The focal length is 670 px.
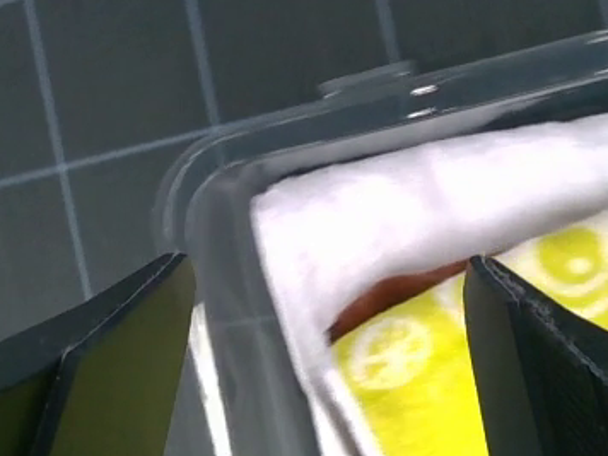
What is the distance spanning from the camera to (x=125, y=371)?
0.106 metres

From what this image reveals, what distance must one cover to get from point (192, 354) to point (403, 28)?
8.53 inches

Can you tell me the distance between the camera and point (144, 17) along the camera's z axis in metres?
0.380

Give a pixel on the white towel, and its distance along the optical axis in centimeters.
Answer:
[472,169], 29.6 centimeters

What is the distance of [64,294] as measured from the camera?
416mm

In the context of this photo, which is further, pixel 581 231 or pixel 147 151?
pixel 147 151

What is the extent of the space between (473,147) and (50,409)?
247mm

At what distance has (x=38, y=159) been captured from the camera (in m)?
0.413

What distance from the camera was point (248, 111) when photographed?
0.366m

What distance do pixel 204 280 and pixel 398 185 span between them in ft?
0.451

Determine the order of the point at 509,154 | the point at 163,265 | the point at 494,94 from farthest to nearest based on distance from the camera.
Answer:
the point at 509,154 → the point at 494,94 → the point at 163,265

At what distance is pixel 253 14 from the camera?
359 mm

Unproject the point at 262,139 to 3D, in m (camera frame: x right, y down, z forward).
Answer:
(-0.017, -0.036, 0.270)

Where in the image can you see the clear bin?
[209, 205]

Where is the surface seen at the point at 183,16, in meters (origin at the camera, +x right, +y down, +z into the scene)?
(-0.067, -0.119, 0.373)

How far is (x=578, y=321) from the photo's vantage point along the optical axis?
0.106 metres

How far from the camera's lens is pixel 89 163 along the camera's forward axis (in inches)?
15.81

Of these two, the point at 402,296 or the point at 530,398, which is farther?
the point at 402,296

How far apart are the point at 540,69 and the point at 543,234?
76mm
